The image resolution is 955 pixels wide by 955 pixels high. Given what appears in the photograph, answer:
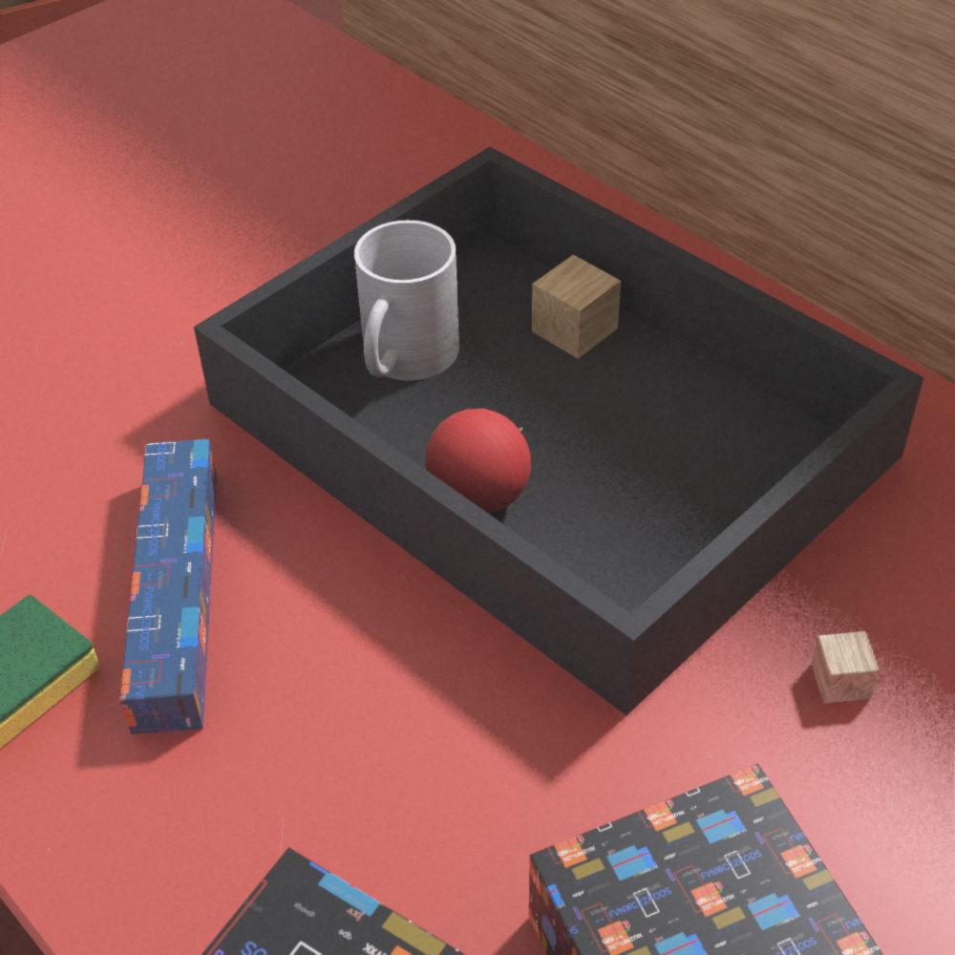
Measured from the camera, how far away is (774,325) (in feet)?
3.38

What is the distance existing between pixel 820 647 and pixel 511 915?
0.812 feet

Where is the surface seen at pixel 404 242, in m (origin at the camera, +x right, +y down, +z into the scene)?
(-0.054, -0.174, 1.083)

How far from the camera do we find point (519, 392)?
3.539 ft

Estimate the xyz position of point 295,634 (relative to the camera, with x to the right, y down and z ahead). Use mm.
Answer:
(-116, 100, 933)

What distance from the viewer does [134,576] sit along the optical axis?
92.0 centimetres

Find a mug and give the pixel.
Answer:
[408, 307]

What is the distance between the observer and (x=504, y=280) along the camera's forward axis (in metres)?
1.17

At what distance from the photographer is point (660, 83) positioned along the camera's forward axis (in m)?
1.40

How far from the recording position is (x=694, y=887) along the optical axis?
28.83 inches

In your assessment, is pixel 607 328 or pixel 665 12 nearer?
pixel 607 328

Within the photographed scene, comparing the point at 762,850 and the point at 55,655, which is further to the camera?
the point at 55,655

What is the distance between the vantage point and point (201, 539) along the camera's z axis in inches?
37.04

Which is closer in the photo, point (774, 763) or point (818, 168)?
point (774, 763)

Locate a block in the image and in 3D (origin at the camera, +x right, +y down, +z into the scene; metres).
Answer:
(844, 667), at (0.218, 0.113, 0.871)

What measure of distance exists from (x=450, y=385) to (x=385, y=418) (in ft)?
0.19

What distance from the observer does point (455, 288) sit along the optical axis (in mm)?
1062

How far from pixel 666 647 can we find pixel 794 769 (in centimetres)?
10.2

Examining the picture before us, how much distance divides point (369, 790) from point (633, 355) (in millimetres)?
413
